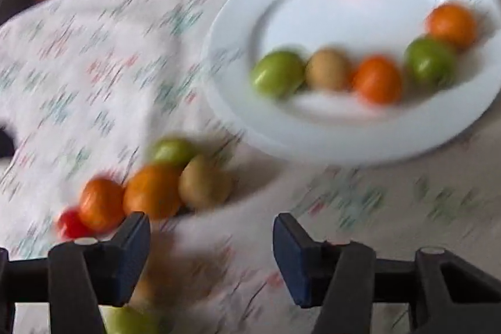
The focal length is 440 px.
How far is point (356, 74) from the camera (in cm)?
23.4
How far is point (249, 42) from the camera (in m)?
0.302
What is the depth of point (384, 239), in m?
0.196
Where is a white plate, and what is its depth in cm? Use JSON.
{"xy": [297, 6], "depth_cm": 31.3}
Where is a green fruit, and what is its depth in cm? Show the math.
Location: (277, 74)
Edge pixels: (260, 93), (298, 55)
Apparent span = √((298 − 260)² + (93 − 55)²) = 54 px
Real span ≈ 3.2 cm
Depth = focal length × real span / apparent span = 440 × 3.2 / 54 = 26.1 cm
